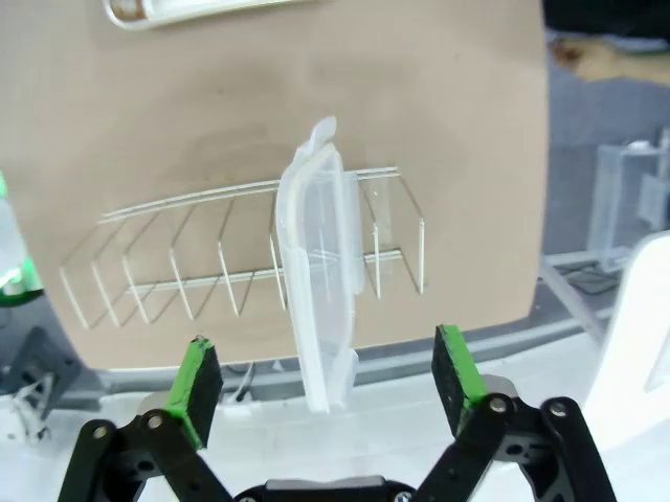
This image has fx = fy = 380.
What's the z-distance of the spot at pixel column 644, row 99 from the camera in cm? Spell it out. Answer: One hundred ten centimetres.
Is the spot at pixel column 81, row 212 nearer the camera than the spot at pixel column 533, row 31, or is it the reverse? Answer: The spot at pixel column 533, row 31.
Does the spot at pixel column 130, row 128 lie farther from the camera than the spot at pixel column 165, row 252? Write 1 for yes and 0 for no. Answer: 0
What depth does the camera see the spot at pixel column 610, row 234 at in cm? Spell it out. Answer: One hundred thirty centimetres.
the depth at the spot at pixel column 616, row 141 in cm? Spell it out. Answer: One hundred twenty centimetres.
